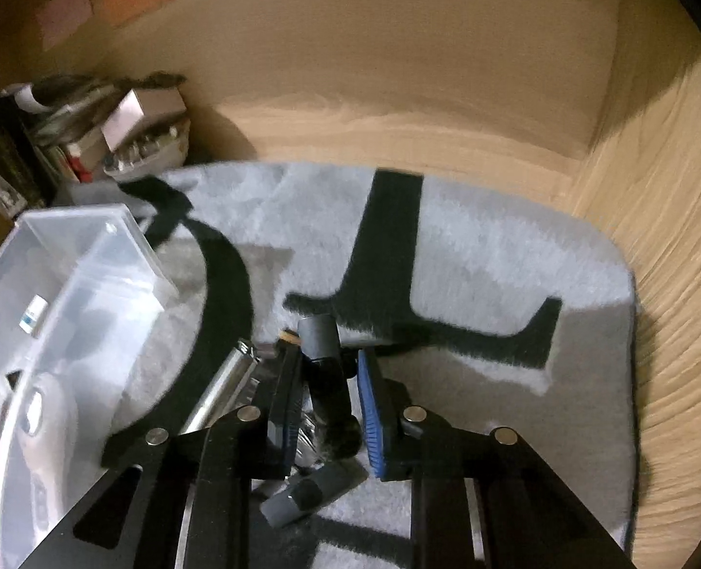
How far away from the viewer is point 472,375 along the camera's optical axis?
14.9 centimetres

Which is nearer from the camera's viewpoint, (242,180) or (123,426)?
(123,426)

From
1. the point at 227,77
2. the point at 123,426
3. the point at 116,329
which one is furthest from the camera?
the point at 227,77

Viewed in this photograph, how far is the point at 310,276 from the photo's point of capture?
188 mm

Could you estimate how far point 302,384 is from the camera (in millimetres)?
102

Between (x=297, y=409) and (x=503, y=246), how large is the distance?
0.18 meters

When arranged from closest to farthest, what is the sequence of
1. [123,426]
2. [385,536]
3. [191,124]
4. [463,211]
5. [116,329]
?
[385,536], [123,426], [116,329], [463,211], [191,124]

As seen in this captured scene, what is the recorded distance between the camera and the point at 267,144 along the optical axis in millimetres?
300

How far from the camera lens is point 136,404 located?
0.437 ft

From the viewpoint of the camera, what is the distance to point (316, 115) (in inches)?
10.43

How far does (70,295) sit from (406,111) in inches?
13.79

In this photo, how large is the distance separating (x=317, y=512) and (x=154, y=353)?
13.2cm

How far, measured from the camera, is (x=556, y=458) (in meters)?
0.12

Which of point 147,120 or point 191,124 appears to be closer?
point 147,120

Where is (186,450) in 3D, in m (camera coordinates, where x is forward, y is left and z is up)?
(0.062, 0.042, -0.044)

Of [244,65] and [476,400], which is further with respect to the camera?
[244,65]

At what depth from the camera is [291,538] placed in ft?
0.33

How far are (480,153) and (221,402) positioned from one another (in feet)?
0.98

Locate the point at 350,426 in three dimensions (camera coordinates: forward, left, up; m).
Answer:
(0.106, -0.001, -0.054)

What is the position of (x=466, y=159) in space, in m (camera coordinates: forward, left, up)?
(0.269, -0.119, 0.125)

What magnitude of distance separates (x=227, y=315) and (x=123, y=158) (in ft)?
0.73

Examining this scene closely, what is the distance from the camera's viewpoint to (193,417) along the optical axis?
0.410 feet

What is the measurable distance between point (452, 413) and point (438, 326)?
0.168ft
